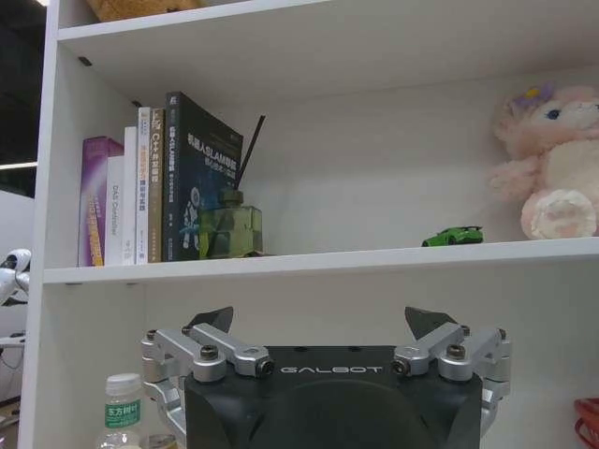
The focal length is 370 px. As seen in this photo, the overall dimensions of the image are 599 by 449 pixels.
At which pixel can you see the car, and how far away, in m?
(453, 235), 0.425 m

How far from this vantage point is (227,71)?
2.019 ft

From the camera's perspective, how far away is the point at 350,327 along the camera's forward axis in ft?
2.082

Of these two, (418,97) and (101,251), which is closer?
(101,251)

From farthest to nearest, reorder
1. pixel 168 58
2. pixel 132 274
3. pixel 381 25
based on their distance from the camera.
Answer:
1. pixel 168 58
2. pixel 381 25
3. pixel 132 274

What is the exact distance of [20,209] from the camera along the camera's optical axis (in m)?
3.841

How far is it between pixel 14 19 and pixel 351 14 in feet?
15.864

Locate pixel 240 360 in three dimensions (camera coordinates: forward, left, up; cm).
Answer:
(12.4, 2.0, -4.5)

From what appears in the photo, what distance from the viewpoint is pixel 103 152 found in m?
0.554

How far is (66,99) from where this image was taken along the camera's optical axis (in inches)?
21.15

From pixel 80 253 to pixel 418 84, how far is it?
0.638 m

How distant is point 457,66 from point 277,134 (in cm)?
33.8

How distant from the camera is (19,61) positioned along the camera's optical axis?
3913mm

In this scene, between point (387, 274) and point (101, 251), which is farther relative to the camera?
point (387, 274)

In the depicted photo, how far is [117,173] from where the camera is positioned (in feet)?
1.789

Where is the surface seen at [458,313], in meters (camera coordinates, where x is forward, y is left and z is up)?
(0.612, -0.267, -0.144)

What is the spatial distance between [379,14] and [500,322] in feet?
1.672

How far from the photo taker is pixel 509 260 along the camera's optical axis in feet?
1.386
